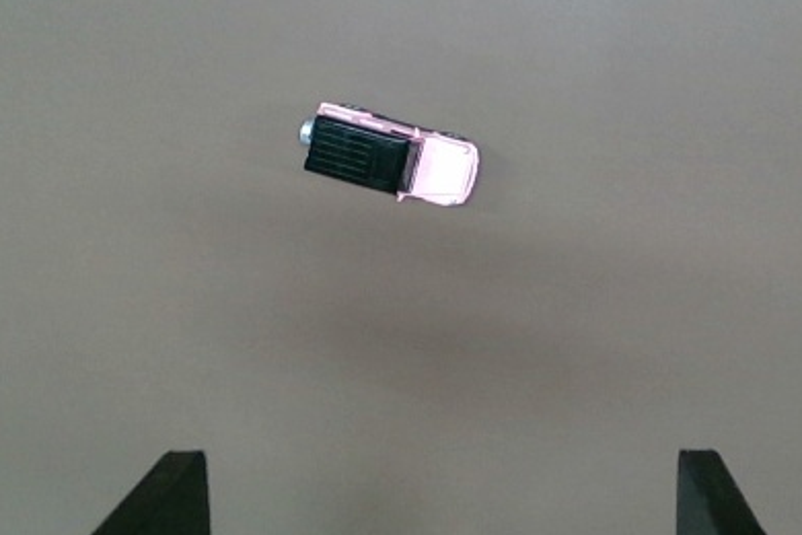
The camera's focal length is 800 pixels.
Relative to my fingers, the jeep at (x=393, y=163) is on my left.
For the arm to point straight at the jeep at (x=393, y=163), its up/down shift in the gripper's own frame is 0.027 metres up.
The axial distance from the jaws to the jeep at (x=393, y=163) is 0.415 metres.
